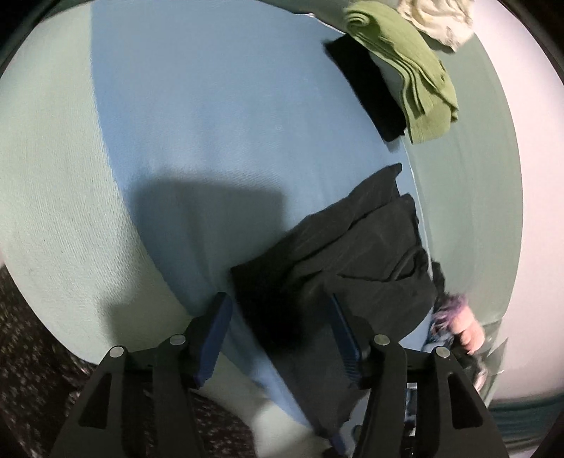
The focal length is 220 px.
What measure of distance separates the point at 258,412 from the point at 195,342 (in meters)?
0.11

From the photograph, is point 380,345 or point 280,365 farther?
point 280,365

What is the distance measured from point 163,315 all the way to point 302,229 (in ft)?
0.36

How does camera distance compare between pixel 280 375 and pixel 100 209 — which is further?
pixel 280 375

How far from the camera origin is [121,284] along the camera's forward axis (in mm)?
80

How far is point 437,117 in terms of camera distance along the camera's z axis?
0.20 meters

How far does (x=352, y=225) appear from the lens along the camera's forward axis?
0.19 meters

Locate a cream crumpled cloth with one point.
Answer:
(437, 17)

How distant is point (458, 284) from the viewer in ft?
1.71

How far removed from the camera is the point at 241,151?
0.13 meters

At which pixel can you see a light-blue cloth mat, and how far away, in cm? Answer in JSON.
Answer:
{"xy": [219, 116], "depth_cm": 12.1}

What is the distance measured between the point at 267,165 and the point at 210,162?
0.04 m

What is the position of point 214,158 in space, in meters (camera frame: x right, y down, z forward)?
(-0.039, -0.047, 0.119)

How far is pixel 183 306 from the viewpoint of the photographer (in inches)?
3.98

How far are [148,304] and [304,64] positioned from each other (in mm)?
263

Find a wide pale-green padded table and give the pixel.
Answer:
(63, 197)

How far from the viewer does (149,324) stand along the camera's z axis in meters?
0.09

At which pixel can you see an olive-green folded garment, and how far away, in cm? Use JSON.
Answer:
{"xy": [412, 77], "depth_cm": 15.0}

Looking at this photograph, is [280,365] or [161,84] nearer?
[161,84]

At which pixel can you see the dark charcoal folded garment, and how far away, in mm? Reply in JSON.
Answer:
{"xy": [356, 254], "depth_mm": 187}

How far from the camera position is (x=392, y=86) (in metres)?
0.20

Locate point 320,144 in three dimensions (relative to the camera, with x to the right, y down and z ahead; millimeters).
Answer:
(39, -88, 190)
